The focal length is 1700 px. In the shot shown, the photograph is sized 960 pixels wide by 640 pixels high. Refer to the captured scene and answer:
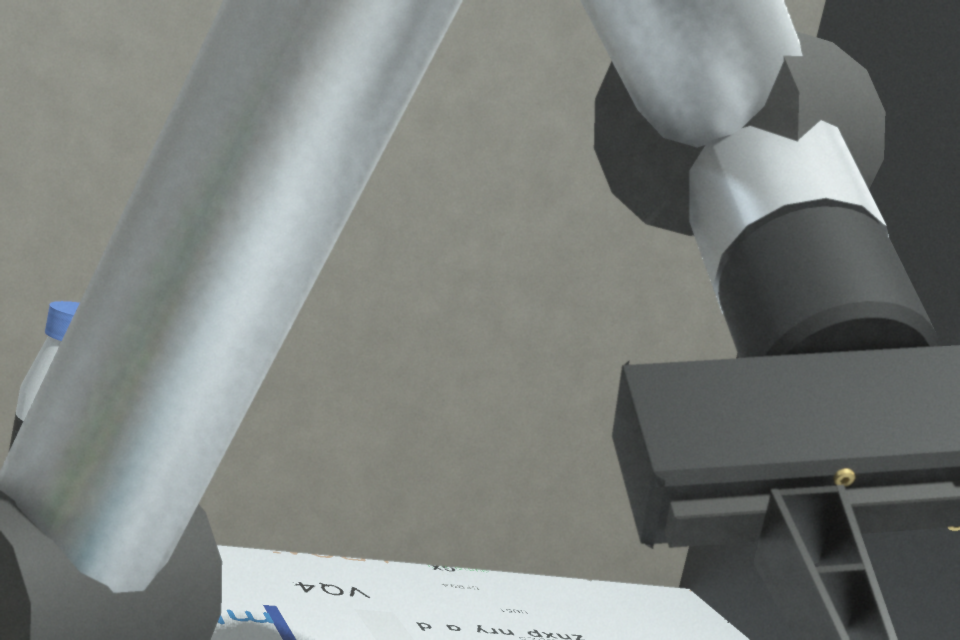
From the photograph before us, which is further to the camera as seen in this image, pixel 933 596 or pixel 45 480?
pixel 933 596

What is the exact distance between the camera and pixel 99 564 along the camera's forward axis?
46.0 centimetres

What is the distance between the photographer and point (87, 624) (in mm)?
458

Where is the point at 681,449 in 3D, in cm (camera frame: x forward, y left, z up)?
(41.9, -5.0, -3.2)

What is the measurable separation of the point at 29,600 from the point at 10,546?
0.015 m

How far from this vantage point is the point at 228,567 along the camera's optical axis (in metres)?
0.868

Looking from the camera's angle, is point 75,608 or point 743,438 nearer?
point 743,438

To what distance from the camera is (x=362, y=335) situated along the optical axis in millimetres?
3274

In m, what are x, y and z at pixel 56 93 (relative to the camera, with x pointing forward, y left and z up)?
(2.965, 0.738, 0.395)

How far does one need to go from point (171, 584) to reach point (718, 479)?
0.167 meters

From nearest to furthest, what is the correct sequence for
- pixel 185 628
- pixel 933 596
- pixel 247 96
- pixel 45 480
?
pixel 247 96
pixel 45 480
pixel 185 628
pixel 933 596

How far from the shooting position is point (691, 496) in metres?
0.417

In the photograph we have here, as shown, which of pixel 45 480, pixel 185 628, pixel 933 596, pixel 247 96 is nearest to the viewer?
pixel 247 96

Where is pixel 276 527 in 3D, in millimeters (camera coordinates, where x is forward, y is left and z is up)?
(3305, 395, -403)

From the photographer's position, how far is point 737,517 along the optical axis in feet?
1.361

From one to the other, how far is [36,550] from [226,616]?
1.183 ft

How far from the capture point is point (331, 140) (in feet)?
1.372

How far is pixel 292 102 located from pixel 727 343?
10.522ft

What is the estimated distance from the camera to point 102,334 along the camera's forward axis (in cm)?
44.0

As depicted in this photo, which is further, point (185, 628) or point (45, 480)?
point (185, 628)

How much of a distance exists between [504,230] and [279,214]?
2.908m

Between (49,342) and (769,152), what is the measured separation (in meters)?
0.397

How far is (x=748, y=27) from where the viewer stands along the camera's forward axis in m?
0.479
